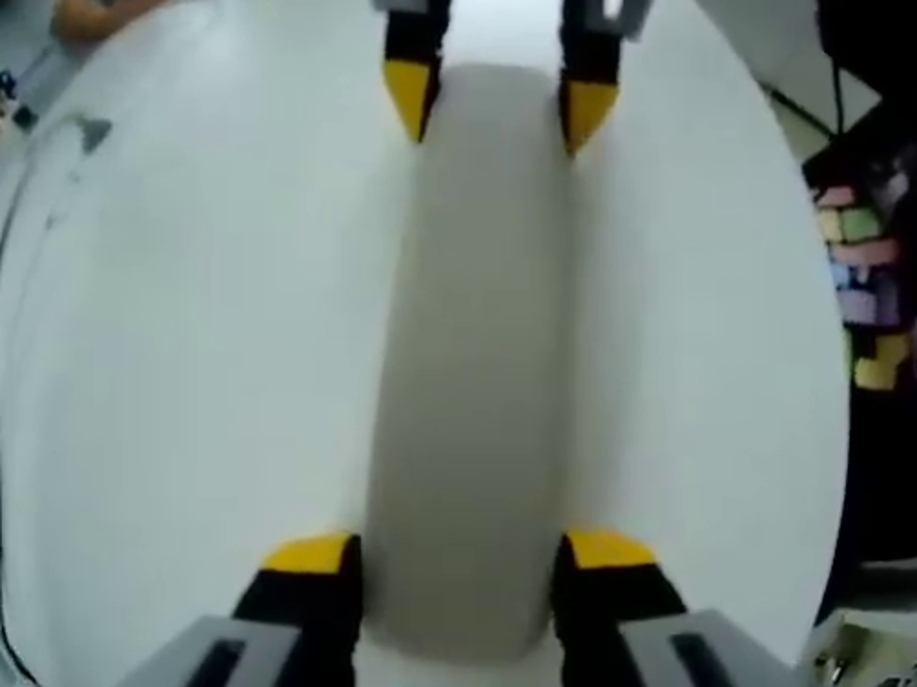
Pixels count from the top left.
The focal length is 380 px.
Which lies at the greater depth: the case or the white counter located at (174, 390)? Reply in plain English.
Comparing the case with the white counter, the object at greater depth is the white counter.
Judging by the image, how wide do you think the case is? Reply in plain English.
The breadth of the case is about 5.5 centimetres.
The white counter and the case located at (469, 372): distance? Reply in plain English.
distance from the white counter to the case is roughly 12.9 centimetres
